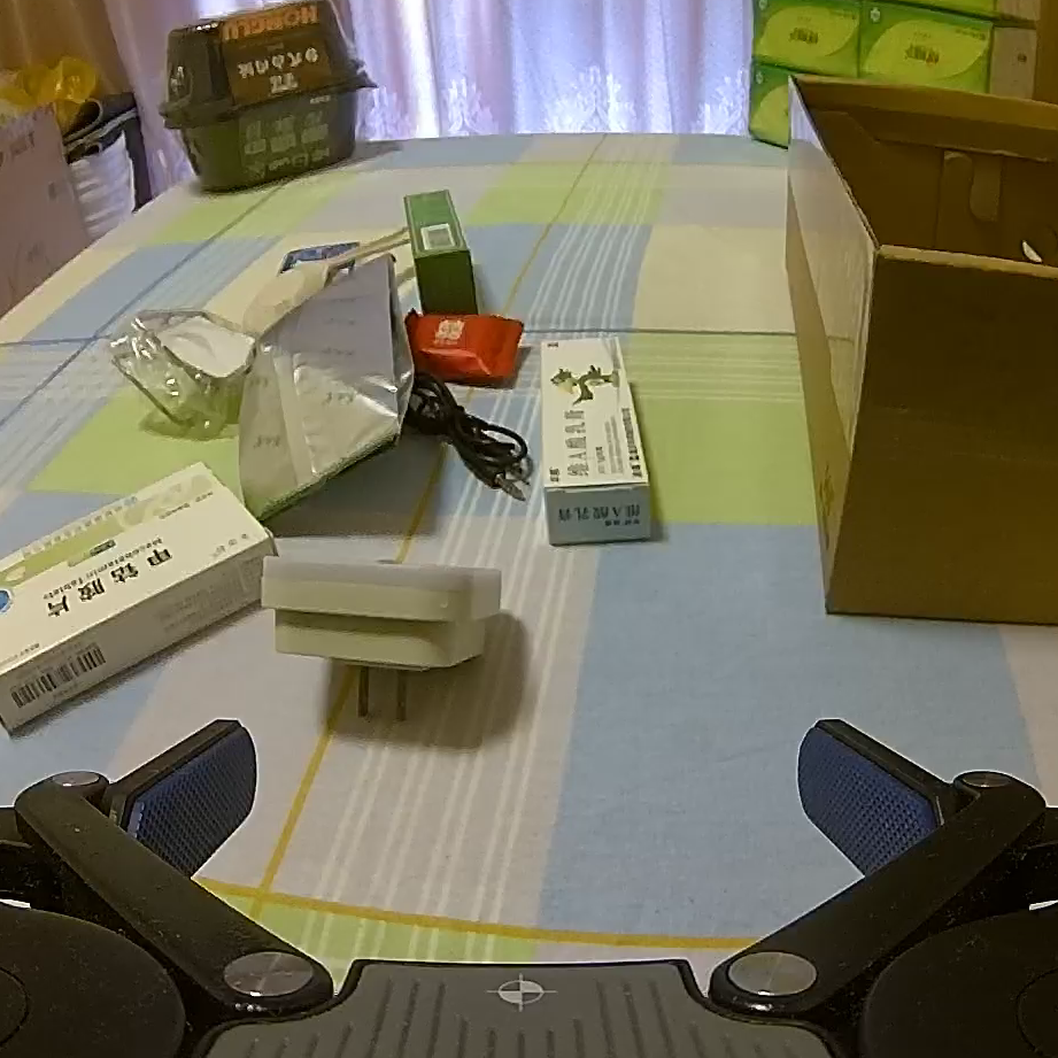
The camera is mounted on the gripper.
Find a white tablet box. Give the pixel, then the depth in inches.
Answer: column 107, row 592, 11.2 inches
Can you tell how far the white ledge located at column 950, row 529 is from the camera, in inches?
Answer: White ledge not visible
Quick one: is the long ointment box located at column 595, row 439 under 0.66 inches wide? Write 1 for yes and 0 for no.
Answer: 0
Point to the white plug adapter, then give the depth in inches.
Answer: column 381, row 607, 9.2 inches
